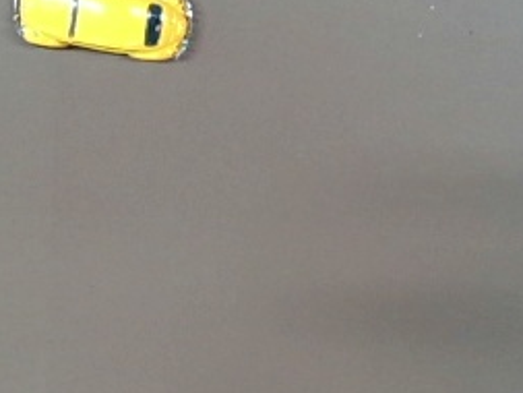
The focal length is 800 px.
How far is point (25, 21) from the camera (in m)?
0.51
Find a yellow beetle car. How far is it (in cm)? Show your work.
Pixel: (135, 21)
Edge pixels: (12, 3), (190, 27)
Size in the image = √((190 - 12)² + (27 - 3)²) = 180 px
Actual size ≈ 11.4 cm
Distance = focal length · actual size / size in the image = 800 · 11.4 / 180 = 50.7 cm
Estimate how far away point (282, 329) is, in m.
0.58
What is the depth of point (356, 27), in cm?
52.5
